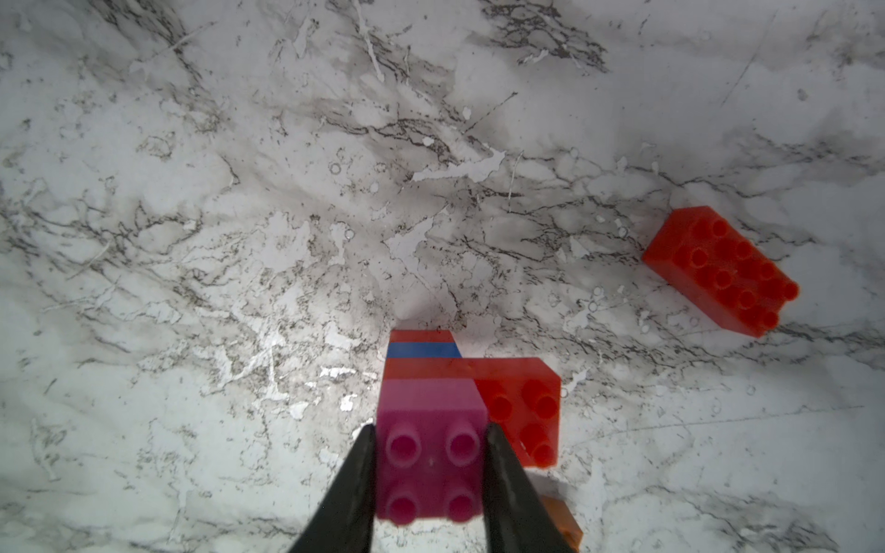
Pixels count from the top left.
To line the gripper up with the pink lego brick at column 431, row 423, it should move 0.1 cm left and 1.6 cm up.
